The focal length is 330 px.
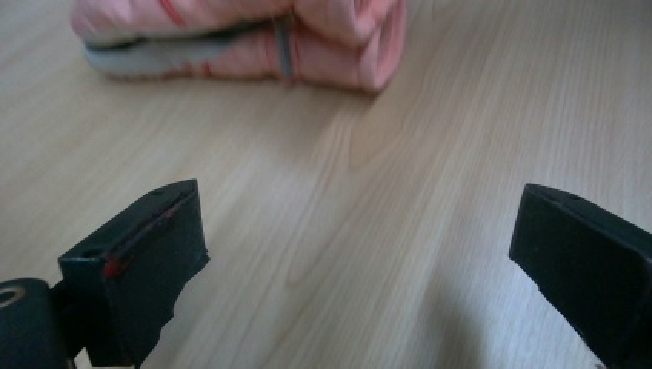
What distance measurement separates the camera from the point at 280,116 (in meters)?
0.180

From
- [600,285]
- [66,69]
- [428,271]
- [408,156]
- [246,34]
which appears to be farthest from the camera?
[66,69]

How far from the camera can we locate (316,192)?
0.151 metres

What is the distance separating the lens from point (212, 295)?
13.1cm

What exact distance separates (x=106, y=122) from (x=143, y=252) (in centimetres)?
16.4

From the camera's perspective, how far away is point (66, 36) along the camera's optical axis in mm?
252

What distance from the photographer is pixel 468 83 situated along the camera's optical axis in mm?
178

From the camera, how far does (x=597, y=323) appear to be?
0.069m

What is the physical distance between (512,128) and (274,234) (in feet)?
0.403

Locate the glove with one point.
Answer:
(254, 36)

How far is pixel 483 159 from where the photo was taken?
0.152m

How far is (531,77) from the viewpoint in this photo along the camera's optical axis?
0.578ft

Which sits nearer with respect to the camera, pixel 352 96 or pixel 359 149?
pixel 359 149

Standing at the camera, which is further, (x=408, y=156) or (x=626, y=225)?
(x=408, y=156)

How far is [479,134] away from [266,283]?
0.119 meters

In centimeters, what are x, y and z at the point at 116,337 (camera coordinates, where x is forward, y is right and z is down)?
(6.1, -3.9, 2.8)

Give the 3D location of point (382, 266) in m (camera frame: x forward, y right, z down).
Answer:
(0.130, 0.022, 0.032)

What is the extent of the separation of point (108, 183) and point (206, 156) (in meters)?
0.051
